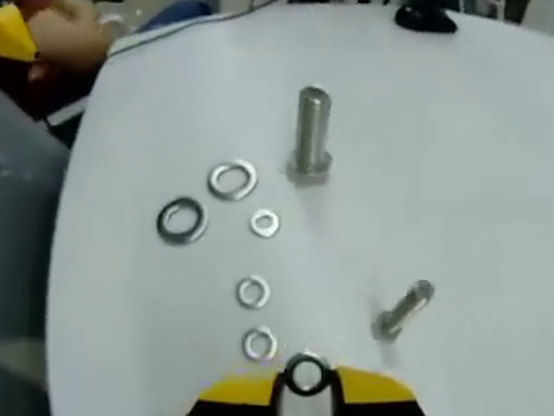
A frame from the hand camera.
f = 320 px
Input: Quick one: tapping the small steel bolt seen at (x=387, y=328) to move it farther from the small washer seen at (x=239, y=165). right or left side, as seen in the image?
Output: Left.
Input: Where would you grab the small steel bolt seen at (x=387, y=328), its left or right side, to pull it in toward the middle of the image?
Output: Left.
